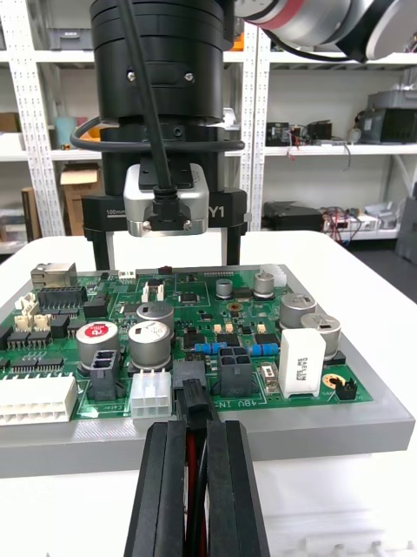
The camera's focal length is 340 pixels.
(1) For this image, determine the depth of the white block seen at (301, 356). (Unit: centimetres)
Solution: 13 centimetres
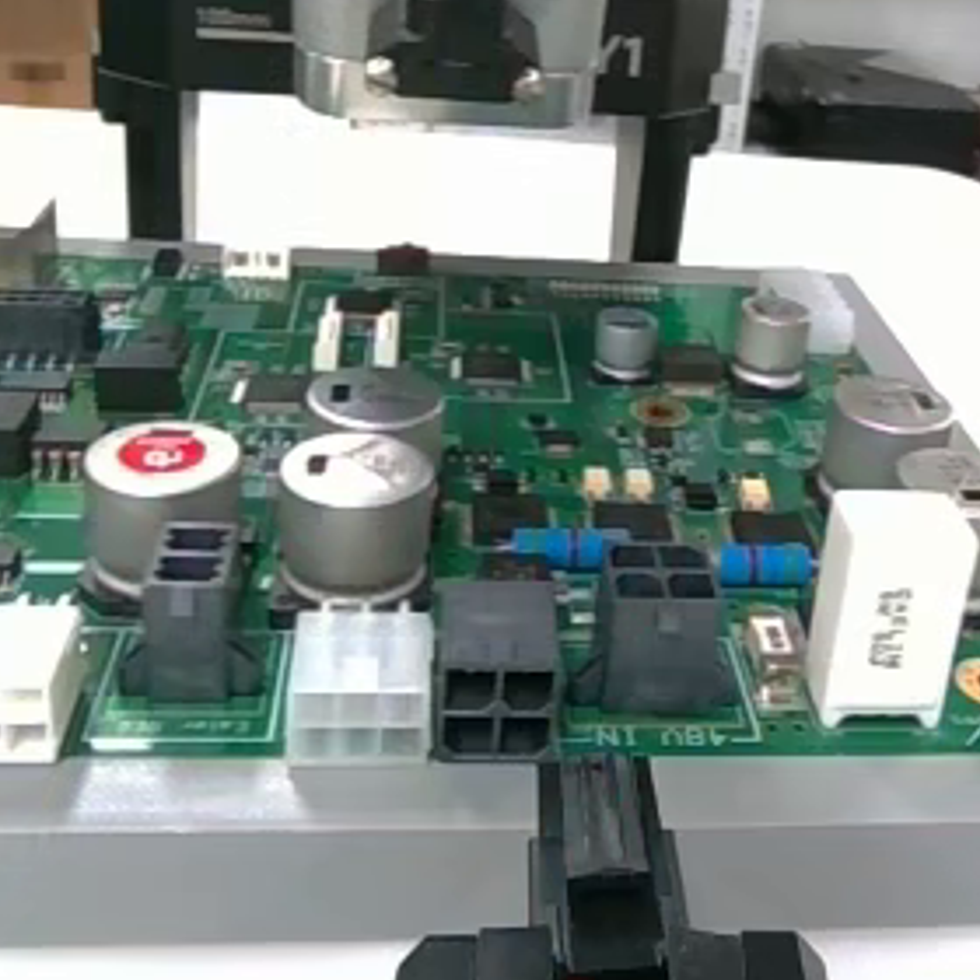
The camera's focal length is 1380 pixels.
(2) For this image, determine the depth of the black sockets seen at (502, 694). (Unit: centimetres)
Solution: 14 centimetres
